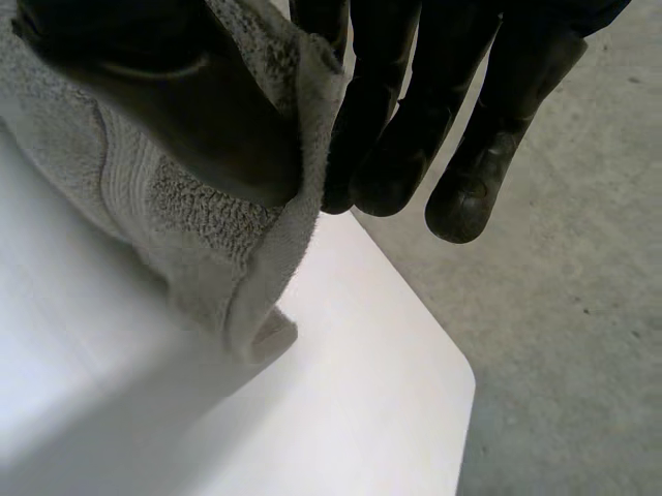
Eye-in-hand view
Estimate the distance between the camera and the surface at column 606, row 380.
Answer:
646 mm
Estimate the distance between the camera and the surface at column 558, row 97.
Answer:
584 mm
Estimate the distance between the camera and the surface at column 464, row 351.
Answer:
735 mm
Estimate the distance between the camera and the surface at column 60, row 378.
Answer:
259 mm
